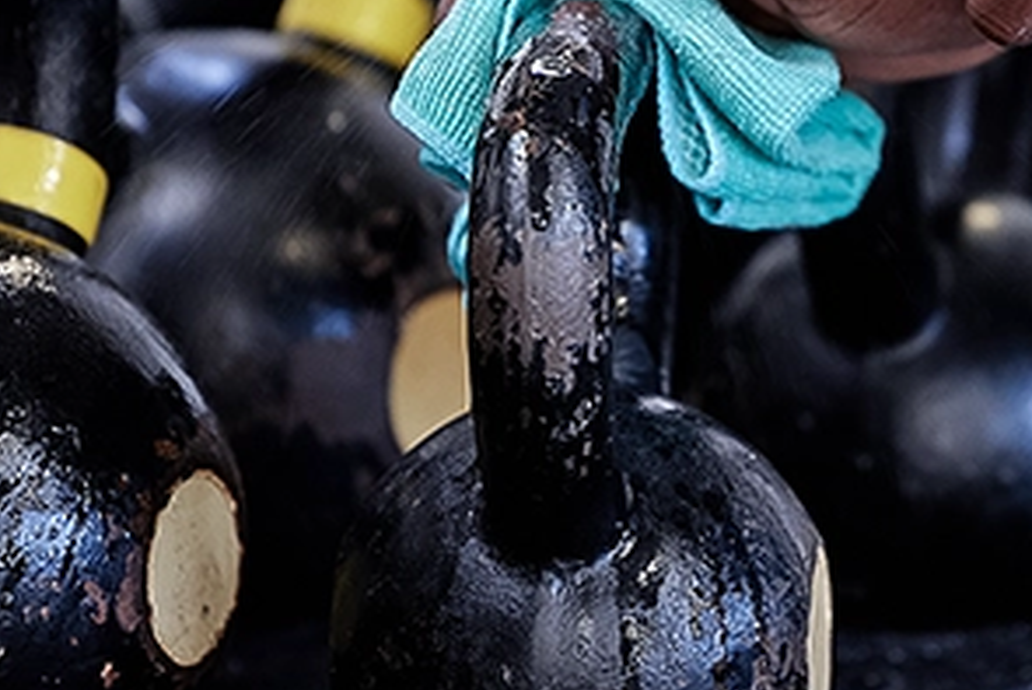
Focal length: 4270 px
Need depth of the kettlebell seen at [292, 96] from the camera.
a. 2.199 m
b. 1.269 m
b

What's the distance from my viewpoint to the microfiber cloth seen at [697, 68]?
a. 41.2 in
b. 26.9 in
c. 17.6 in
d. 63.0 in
a

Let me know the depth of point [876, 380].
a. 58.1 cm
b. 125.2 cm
b

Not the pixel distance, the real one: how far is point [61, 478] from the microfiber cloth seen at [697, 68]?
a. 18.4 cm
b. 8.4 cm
a

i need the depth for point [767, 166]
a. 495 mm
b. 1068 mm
b

